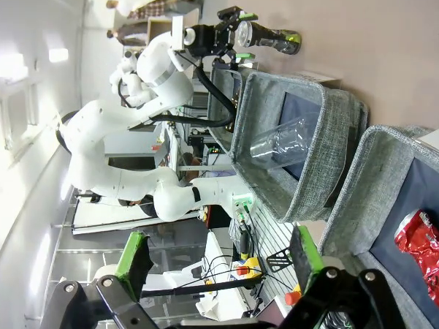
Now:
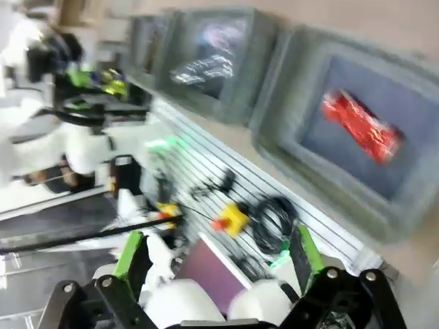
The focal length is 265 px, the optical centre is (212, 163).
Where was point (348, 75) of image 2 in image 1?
[434, 189]
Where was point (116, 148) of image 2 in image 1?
[203, 198]
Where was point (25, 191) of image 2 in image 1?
[121, 209]
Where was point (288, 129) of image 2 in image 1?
[363, 239]
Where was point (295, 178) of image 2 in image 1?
hidden
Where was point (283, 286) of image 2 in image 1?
out of view
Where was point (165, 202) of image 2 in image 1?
[248, 254]
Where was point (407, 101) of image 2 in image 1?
out of view
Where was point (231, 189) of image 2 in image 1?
hidden
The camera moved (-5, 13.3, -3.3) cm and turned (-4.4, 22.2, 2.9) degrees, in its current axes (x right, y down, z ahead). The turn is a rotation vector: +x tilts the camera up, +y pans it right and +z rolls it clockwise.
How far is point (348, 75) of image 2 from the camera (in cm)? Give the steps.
Match in image 1: (434, 189)
Lens distortion: too large to triangulate
Depth ≈ 35.2 cm
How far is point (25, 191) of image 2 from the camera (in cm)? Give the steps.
Match in image 1: (121, 209)
Lens distortion: too large to triangulate
Depth ≈ 318.7 cm
